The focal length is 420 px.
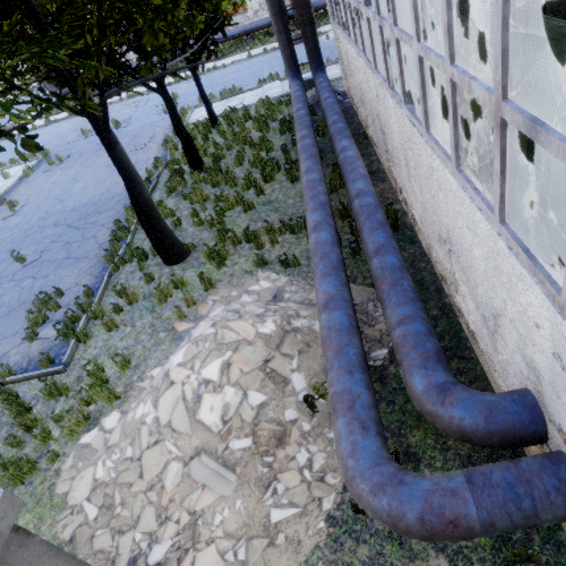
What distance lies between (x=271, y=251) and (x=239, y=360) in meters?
4.28

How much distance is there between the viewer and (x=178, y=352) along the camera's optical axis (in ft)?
23.8

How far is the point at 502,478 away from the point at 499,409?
2.35ft

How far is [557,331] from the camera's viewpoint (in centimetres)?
326

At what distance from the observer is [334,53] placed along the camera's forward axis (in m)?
23.8

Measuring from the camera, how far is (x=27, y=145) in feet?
25.6

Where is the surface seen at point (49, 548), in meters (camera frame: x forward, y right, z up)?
(2.88, -1.53, -1.75)

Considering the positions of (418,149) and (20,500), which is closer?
(20,500)

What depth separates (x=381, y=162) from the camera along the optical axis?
1187cm

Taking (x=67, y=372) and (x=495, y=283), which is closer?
(x=495, y=283)

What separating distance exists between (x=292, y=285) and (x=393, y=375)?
322cm

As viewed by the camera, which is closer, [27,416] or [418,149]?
[418,149]

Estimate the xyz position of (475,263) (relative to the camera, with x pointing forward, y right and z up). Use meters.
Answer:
(5.09, 2.41, 0.24)

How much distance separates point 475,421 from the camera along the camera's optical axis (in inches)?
167

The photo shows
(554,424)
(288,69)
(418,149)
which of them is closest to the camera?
(554,424)

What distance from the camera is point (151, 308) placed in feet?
32.8

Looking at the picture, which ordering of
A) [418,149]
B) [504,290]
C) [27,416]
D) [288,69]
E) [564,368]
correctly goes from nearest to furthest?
[564,368], [504,290], [418,149], [27,416], [288,69]

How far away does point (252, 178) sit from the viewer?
43.0 feet

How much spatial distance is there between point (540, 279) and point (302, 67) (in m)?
22.1

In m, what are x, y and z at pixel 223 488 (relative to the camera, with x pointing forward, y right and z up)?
(5.67, -0.77, -2.75)

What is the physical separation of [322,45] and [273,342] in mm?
25171

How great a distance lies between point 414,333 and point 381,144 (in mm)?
7086

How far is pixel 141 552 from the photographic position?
222 inches
